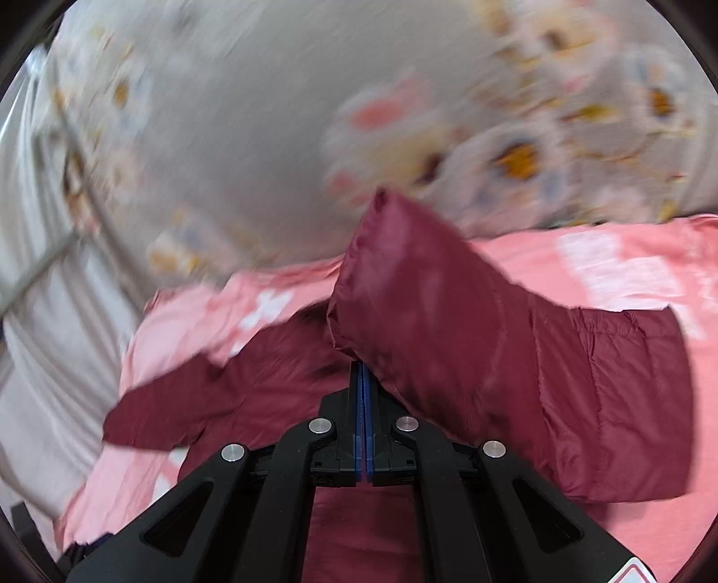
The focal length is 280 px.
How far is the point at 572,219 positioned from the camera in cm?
33.0

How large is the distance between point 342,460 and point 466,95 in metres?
0.334

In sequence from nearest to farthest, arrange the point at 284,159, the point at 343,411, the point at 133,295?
1. the point at 343,411
2. the point at 284,159
3. the point at 133,295

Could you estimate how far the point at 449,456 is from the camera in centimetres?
6.2

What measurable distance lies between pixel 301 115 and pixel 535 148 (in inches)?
11.50

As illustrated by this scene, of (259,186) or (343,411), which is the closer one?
(343,411)

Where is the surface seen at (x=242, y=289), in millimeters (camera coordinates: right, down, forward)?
(-246, -25, 544)

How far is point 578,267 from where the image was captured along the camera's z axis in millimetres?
280

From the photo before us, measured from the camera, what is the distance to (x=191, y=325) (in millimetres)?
486

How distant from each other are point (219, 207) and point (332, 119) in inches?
10.43

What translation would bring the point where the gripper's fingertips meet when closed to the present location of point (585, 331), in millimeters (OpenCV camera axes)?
(226, -6, 83)

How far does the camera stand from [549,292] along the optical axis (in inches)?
10.82

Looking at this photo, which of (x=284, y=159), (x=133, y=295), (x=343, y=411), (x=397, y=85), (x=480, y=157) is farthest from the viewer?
(x=133, y=295)

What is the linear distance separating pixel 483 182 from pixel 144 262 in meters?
0.761

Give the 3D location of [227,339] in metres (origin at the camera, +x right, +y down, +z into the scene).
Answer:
(-0.241, 0.069, 0.458)

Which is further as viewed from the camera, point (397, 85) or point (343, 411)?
point (397, 85)

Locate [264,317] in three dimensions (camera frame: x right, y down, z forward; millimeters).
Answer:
(-167, 27, 464)

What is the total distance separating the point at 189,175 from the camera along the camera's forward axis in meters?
0.371

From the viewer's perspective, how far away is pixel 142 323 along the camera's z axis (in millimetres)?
518

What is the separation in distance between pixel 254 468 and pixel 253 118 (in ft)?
1.214

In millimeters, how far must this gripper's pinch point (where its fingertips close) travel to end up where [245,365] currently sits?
296

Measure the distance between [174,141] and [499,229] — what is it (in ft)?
1.749

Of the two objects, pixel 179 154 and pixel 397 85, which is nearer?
pixel 397 85

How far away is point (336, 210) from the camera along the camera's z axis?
1.253 ft

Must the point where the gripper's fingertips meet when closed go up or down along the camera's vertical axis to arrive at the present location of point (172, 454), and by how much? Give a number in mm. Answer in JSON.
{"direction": "down", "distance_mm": 189}

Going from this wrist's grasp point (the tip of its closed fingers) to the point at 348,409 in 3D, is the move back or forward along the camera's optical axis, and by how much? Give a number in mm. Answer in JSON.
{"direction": "back", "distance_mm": 42}

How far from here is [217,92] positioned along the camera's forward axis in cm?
25.0
